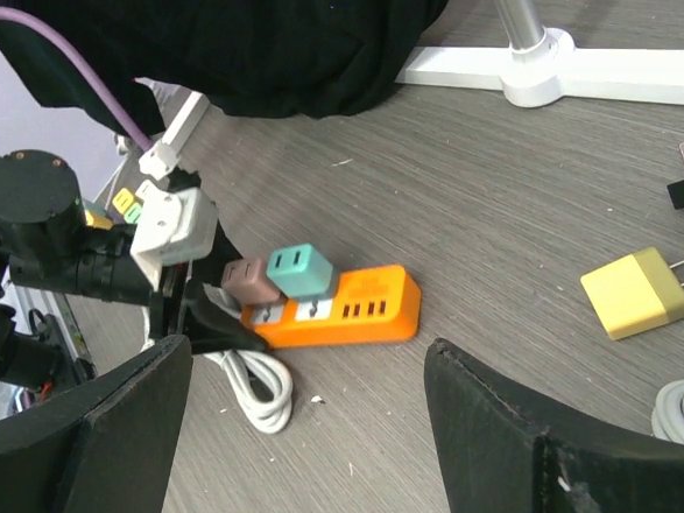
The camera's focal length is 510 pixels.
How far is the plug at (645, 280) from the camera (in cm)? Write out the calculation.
Real span ≈ 4.3 cm
Edge pixels: (635, 253), (663, 324)
Span in the image = √((663 − 635)² + (324 − 253)²) = 76 px
Depth = focal length × real span ÷ span in the image = 510 × 4.3 ÷ 76 = 28.9 cm
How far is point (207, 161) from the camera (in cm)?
66.7
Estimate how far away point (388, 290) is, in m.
0.37
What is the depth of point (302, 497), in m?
0.39
